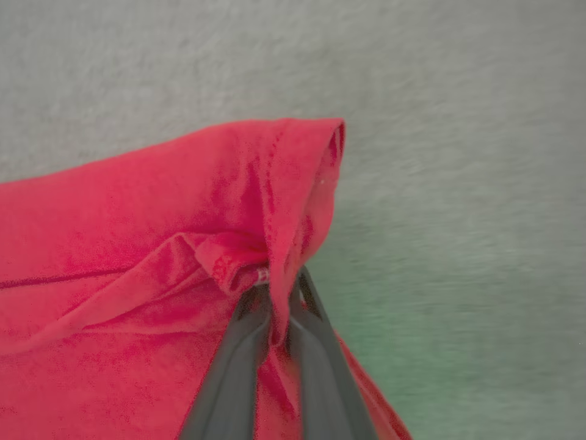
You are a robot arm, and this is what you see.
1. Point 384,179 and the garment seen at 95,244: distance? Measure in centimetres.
~12.6 centimetres.
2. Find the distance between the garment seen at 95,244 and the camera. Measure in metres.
~0.125 metres.
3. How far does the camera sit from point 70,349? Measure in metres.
~0.124 metres.
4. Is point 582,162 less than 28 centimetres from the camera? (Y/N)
Y.
